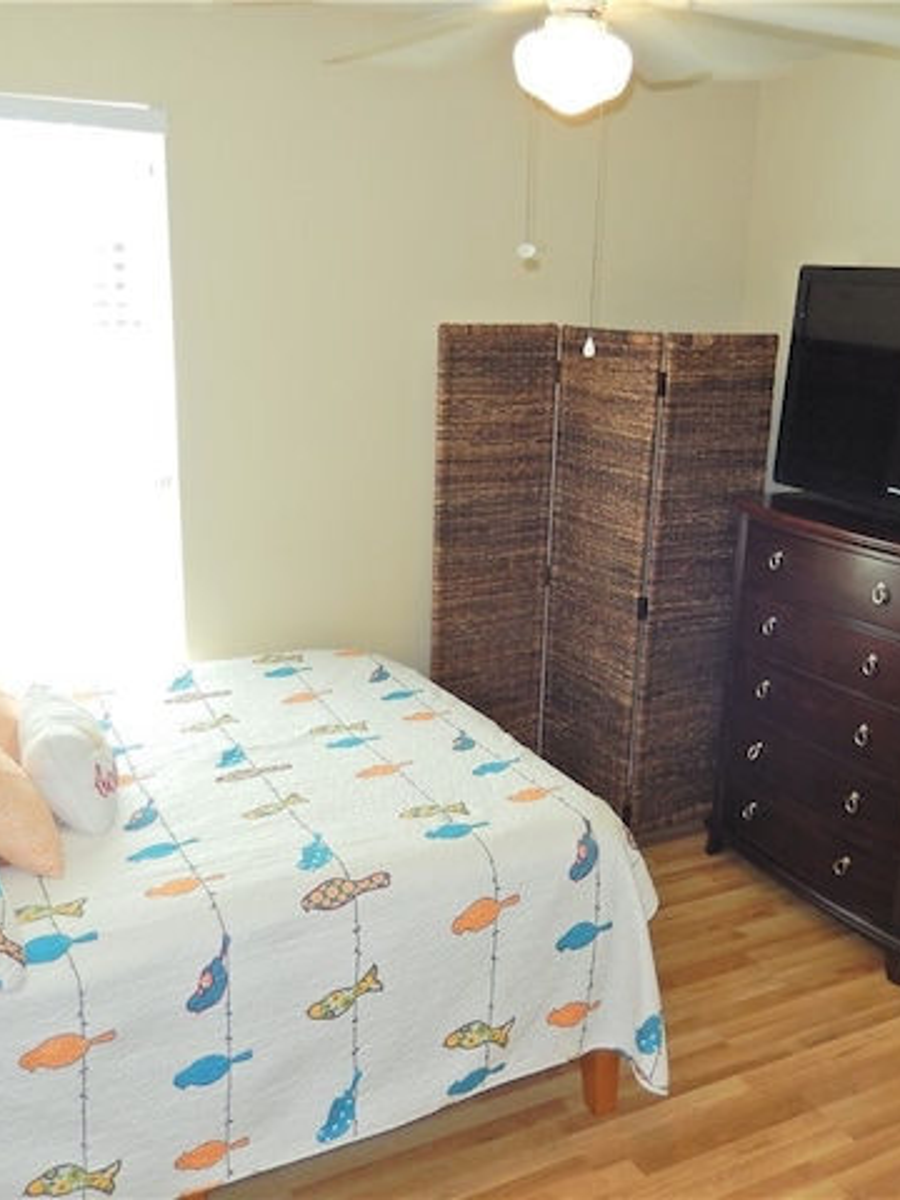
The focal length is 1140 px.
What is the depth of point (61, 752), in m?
2.26
